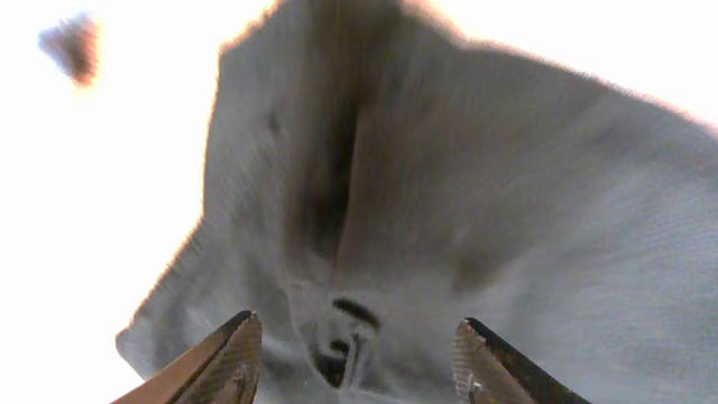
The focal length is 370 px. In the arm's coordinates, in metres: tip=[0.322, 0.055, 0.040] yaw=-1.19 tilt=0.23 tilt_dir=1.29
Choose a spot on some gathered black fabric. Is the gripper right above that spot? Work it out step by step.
Gathered black fabric: pixel (447, 184)
Going straight down, the gripper lands at: (381, 249)
Gap right in the image ≈ 0.023 m
Gap up in the image ≈ 0.027 m
Image right, in the arm's axes = (cos(yaw), sin(yaw)) = (cos(-1.19), sin(-1.19)) = (0.372, -0.928)
Image up, in the arm's axes = (-sin(yaw), cos(yaw)) = (0.928, 0.372)
Move = gap right · image right + gap up · image up = 0.023 · (0.372, -0.928) + 0.027 · (0.928, 0.372) = (0.034, -0.011) m
Goal = tip + move = (0.322, 0.055) + (0.034, -0.011) = (0.356, 0.044) m
Distance to move = √(0.034² + (-0.011)²) = 0.036 m
Lined up (within 0.02 m)? 0.036 ≥ 0.02, so no
